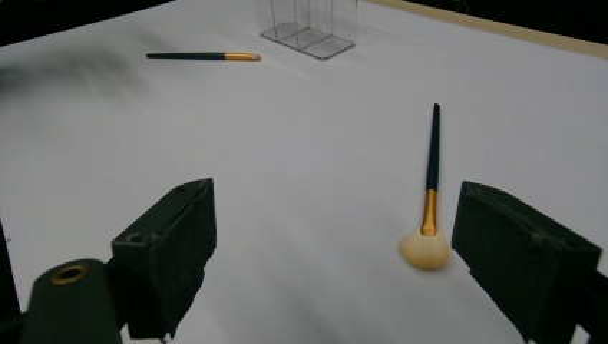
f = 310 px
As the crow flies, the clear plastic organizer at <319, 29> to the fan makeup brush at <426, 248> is 11 inches.
